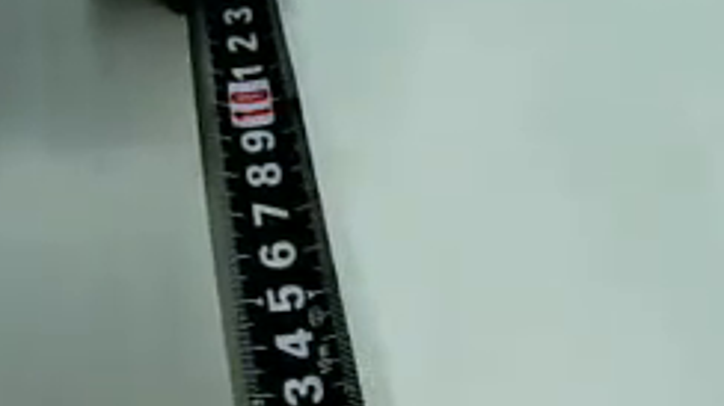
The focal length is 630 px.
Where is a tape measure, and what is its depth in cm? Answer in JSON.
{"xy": [298, 368], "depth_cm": 11.4}
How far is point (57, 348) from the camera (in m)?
0.14
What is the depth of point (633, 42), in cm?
17.0
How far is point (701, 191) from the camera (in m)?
0.15
